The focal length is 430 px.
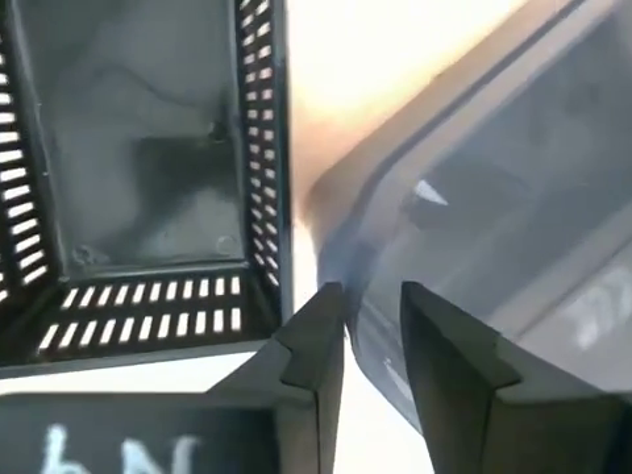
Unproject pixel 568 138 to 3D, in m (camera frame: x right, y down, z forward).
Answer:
(0.133, -0.052, 0.221)

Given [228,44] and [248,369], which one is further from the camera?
[228,44]

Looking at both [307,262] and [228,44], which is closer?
[228,44]

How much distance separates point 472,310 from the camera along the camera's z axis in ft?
0.769

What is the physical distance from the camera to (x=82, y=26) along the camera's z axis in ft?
0.525

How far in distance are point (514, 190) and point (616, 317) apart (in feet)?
0.340

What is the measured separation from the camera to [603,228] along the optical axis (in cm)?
23.9

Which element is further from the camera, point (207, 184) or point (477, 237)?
point (477, 237)

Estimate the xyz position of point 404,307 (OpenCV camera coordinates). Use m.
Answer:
(0.020, 0.016, 0.098)

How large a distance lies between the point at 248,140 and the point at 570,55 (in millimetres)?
166

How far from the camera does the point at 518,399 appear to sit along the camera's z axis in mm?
55

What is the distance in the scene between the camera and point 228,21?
171 mm

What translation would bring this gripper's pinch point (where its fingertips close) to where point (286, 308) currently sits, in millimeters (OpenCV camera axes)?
(-23, 9, 55)

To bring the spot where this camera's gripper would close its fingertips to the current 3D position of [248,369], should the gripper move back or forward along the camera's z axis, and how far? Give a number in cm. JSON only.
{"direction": "back", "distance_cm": 4.6}

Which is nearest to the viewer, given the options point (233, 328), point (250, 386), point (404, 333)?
point (250, 386)

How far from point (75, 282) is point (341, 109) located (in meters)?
0.140

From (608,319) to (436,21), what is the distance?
0.636ft

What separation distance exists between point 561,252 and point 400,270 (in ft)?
0.316

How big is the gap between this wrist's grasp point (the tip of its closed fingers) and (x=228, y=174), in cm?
10.3

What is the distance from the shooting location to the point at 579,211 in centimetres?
23.3

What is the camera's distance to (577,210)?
9.15 inches

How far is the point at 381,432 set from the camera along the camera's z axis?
243mm

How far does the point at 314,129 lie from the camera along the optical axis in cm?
19.0

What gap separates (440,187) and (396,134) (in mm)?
39

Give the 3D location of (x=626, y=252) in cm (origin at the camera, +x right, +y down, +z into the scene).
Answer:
(18.2, 0.9, 24.4)

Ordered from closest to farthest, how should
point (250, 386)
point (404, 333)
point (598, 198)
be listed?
point (250, 386), point (404, 333), point (598, 198)

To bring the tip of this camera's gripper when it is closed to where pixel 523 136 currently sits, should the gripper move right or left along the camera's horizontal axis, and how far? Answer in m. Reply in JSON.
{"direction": "right", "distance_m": 0.094}
